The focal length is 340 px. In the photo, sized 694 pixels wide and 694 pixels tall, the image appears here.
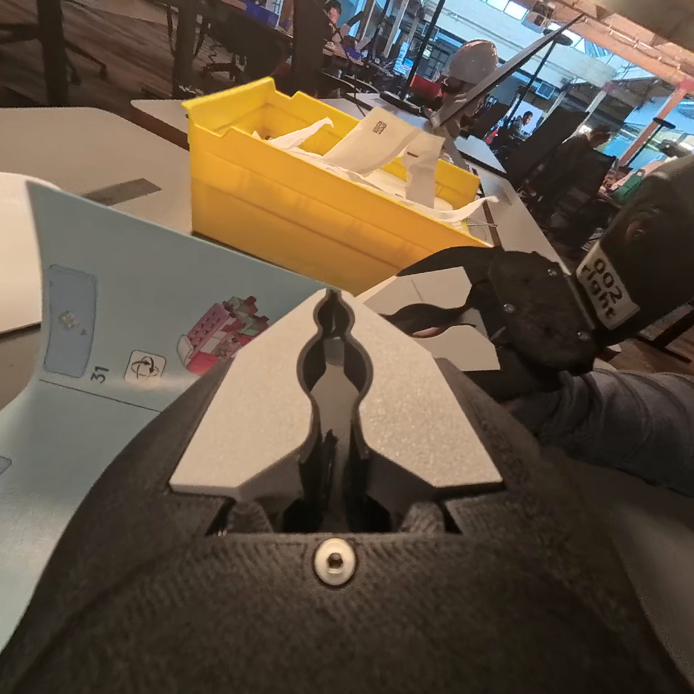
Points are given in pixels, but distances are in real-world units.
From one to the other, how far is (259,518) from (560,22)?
276.96 inches

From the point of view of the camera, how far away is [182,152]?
0.41m

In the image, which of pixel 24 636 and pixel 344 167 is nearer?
pixel 24 636

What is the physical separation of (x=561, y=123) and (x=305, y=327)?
2.17 metres

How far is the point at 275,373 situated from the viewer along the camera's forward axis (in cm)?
9.1

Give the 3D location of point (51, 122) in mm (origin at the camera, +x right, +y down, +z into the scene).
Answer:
(-309, -237, 341)

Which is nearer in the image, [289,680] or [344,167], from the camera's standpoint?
[289,680]

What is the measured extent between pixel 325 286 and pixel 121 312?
0.09 metres

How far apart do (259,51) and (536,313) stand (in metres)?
3.69

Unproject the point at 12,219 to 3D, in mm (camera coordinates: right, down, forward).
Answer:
(-225, -87, 222)

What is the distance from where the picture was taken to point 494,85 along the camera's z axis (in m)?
0.68

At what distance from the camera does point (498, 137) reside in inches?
161.72

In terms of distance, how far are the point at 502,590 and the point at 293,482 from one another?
1.52 inches

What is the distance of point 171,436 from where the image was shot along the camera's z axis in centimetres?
7.4

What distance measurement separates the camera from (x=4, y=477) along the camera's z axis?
13.2 cm

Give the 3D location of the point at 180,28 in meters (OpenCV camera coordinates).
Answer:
(-0.273, -0.522, 0.527)

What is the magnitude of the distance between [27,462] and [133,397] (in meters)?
0.05

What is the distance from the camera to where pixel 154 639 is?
45 millimetres

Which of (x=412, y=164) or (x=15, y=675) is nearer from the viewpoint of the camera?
(x=15, y=675)

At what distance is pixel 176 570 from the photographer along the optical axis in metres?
0.05

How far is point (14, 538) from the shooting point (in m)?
0.12
